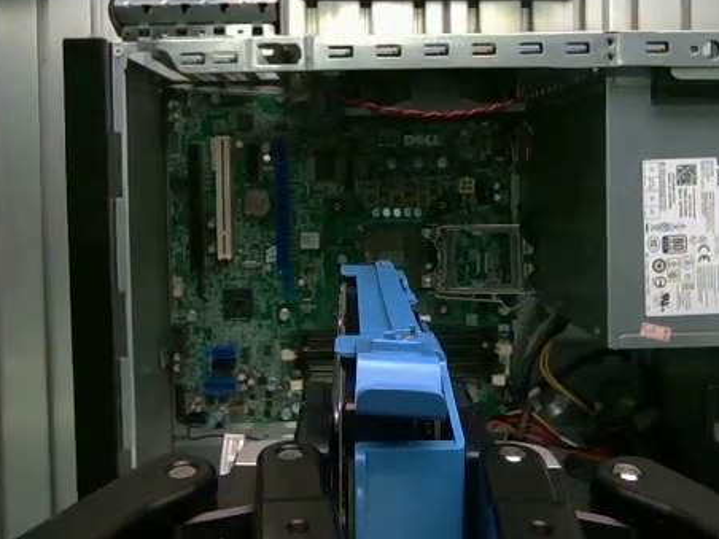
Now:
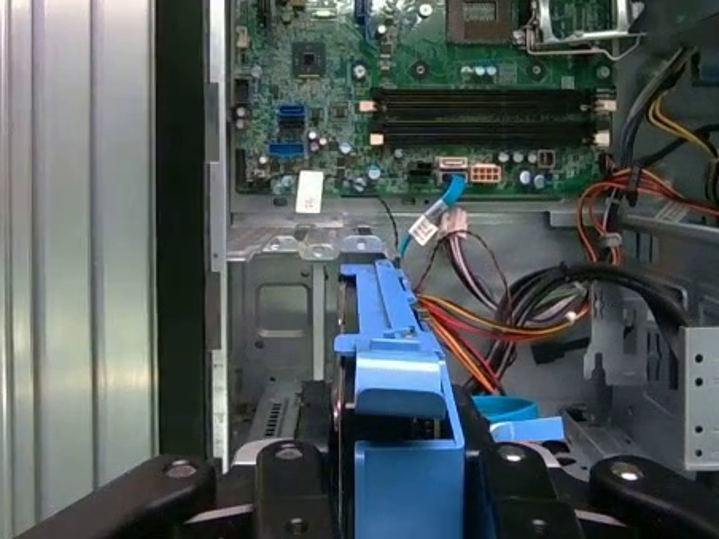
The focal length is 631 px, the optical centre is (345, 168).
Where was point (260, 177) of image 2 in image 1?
[196, 411]
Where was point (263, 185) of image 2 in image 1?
[199, 418]
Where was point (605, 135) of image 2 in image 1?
[501, 378]
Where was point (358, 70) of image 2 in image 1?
[283, 313]
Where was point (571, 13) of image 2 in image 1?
[475, 257]
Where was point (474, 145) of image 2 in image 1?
hidden
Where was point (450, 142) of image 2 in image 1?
hidden
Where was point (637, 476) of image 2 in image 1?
on the gripper
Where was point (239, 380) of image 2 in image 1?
out of view
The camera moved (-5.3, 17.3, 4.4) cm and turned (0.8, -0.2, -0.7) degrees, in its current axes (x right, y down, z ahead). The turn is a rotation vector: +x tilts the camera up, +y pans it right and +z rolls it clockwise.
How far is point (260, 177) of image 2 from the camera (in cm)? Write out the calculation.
In image 1: (196, 411)
Lens distortion: small
Without the rotation = (196, 411) rotated by (-0.8, 0.2, 0.7) degrees = (194, 419)
Parallax in y = 419 - 177 = 242 px
Pixels from centre = 419 - 168 = 251 px
Depth = (focal length × move down - pixels from centre × move ahead) / parallax = (631 × 17.3 - 251 × 4.4) / 242 = (10916.3 - 1104.4) / 242 = 9811.9 / 242 = 40.5 cm
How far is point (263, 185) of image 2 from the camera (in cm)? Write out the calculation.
In image 1: (199, 418)
Lens distortion: small
Without the rotation = (199, 418) rotated by (-0.8, 0.2, 0.7) degrees = (197, 426)
Parallax in y = 426 - 185 = 241 px
Pixels from centre = 426 - 168 = 258 px
Depth = (focal length × move down - pixels from centre × move ahead) / parallax = (631 × 17.3 - 258 × 4.4) / 241 = (10916.3 - 1135.2) / 241 = 9781.1 / 241 = 40.6 cm
